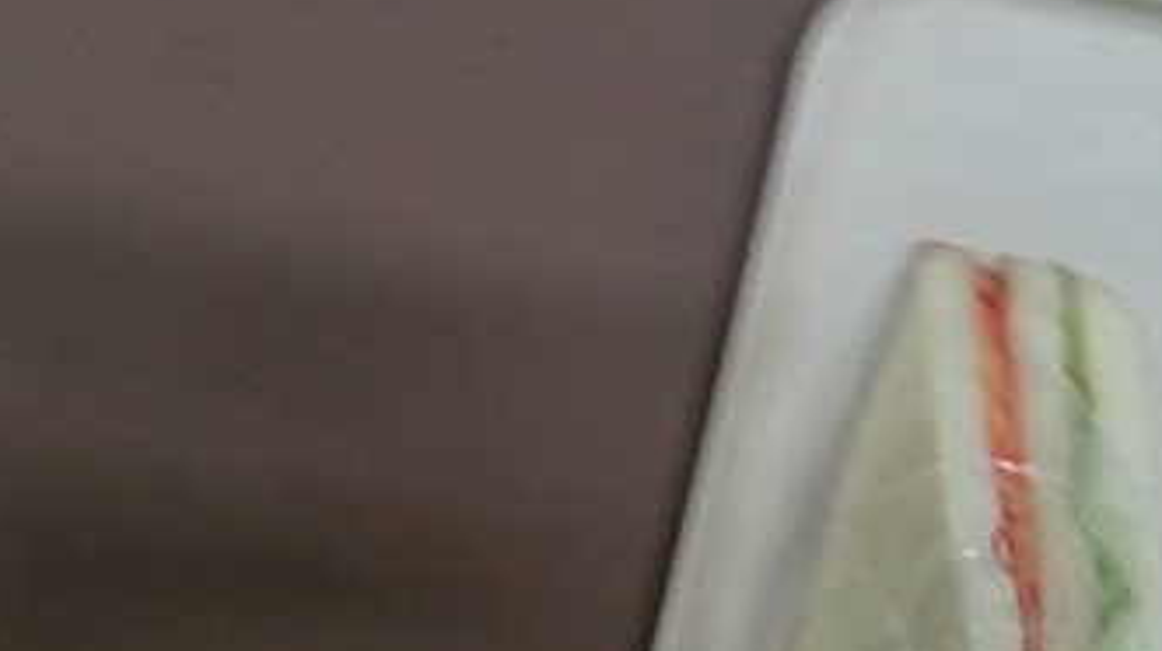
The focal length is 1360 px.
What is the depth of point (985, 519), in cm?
33.1
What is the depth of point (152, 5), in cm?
35.2
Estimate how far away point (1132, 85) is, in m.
0.317
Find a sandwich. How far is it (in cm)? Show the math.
Position in the image: (1009, 589)
Edge pixels: (800, 614), (1153, 589)
Span in the image = √((1153 - 800)² + (614 - 589)²) = 354 px
Physical span ≈ 8.4 cm
Depth = focal length × physical span / span in the image = 1360 × 8.4 / 354 = 32.3 cm
